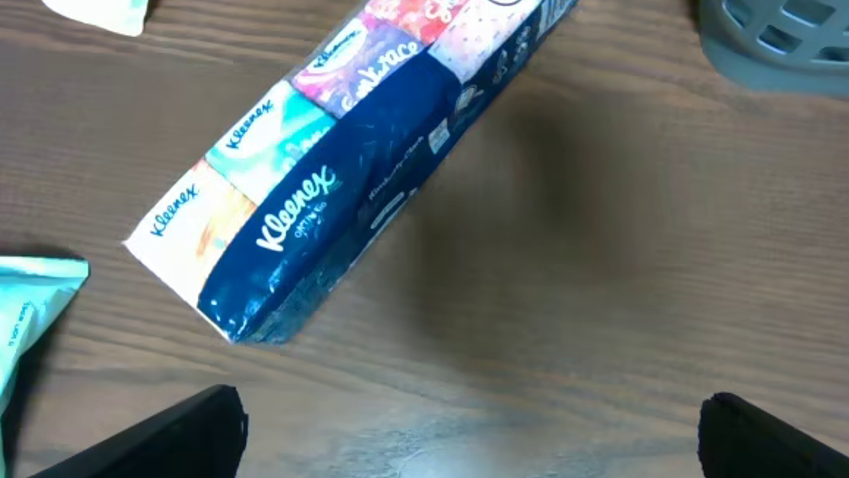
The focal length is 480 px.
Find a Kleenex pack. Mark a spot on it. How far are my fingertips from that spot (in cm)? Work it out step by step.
Where the fingertips would meet: at (465, 416), depth ≈ 9.5 cm
Kleenex pack: at (351, 173), depth ≈ 21.7 cm
Ahead = object depth - fingertip depth = 21.7 - 9.5 = 12.2 cm
Right of the fingertips ≈ -5.3 cm
Down from the fingertips ≈ -6.7 cm
Distance = √(ahead² + right² + down²) = √(12.2² + (-5.3)² + (-6.7)²) = 14.9 cm
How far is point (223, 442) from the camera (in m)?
0.089
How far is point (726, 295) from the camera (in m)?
0.254
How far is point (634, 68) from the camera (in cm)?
28.7
